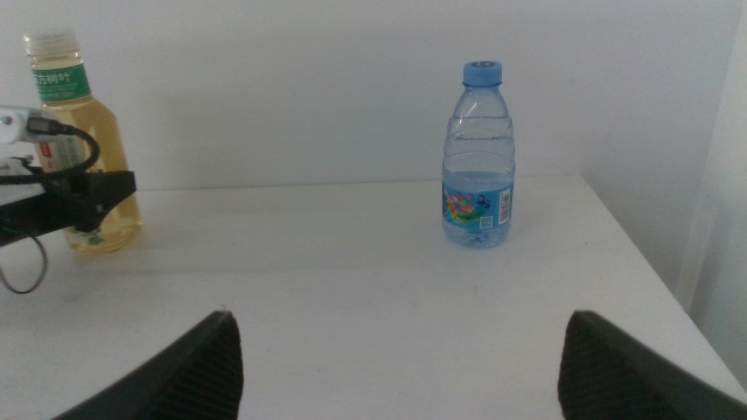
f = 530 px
Q: What's the bottle near (479,147)'s width? Reply in plain English.
A: Just about 6.2 cm.
Q: How far is the bottle near (479,147) from where the picture was taken? Reply in plain English.
A: Depth: 46.1 cm.
Q: Measure longest side of the bottle near (479,147). Reply in plain English.
A: It's 16.9 cm long.
